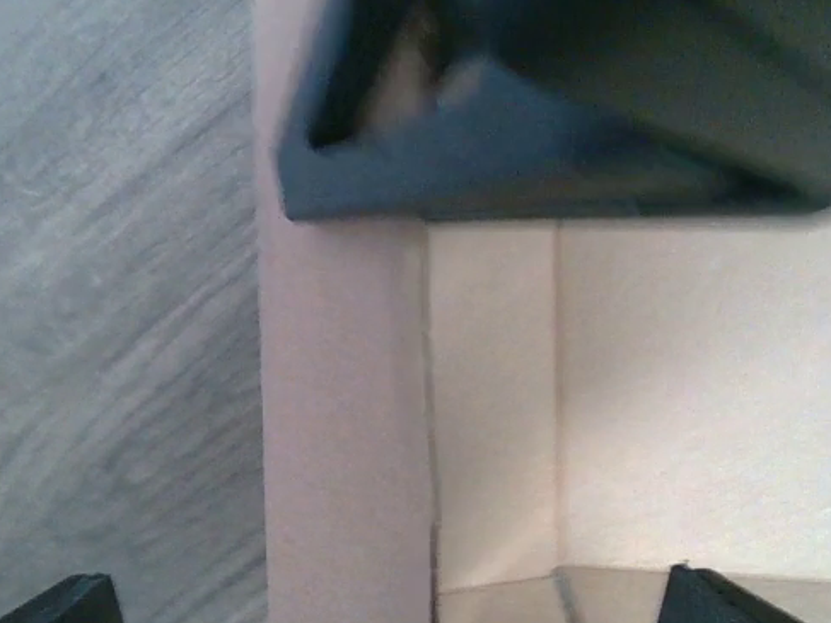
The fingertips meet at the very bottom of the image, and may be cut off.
Tell me the gap between the fingertips and the box at (507, 405). (Unit: cm) Use a full sentence.
=> From the fingertips, the distance to the box at (507, 405) comes to 16.1 cm.
